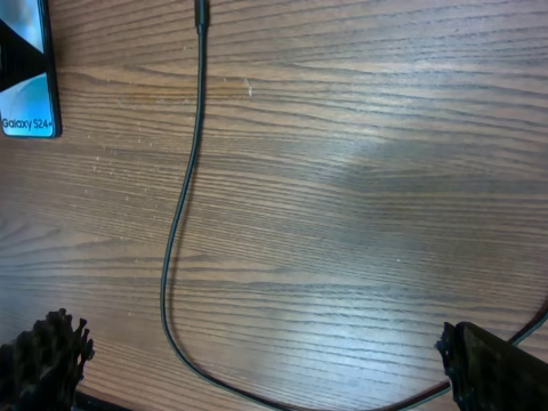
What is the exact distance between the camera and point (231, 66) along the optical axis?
0.29m

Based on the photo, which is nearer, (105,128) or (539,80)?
(539,80)

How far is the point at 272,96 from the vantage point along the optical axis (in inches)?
11.17

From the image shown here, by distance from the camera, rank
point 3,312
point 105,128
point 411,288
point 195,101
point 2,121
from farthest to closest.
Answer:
point 3,312 → point 2,121 → point 105,128 → point 195,101 → point 411,288

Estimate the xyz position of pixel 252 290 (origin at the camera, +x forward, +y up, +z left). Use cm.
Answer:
(32.7, -7.5, 1.8)

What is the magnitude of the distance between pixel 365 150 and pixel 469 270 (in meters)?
0.11

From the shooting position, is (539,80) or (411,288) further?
(411,288)

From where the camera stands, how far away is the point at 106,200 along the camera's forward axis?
36.0cm

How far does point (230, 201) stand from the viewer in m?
0.32

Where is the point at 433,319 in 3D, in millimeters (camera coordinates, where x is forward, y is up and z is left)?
(280, -86, -120)

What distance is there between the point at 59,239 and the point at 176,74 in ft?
0.74

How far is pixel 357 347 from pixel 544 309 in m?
0.14

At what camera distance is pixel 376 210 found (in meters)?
0.28

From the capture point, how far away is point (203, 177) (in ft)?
1.05

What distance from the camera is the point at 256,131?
29.4cm

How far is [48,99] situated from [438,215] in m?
0.36

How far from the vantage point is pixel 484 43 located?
0.23 metres

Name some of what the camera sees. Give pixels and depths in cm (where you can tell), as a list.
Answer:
- cable (175, 228)
- phone (30, 103): 35.4 cm
